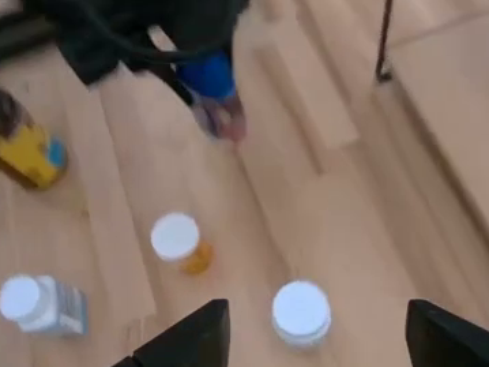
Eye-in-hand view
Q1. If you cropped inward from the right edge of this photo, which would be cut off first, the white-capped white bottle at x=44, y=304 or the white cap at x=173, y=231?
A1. The white cap.

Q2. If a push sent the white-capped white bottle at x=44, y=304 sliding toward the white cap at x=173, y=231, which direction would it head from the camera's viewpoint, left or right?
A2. Right.

